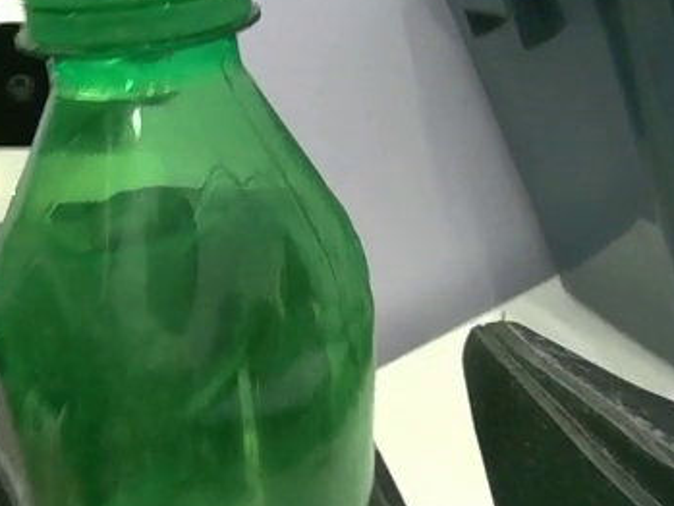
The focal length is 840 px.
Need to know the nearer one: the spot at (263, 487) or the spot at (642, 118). the spot at (263, 487)
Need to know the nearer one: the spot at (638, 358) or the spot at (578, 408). the spot at (578, 408)
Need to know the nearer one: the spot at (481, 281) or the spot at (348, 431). the spot at (348, 431)
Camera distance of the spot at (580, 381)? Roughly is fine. 113 mm
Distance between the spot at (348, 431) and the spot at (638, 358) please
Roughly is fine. 649 mm
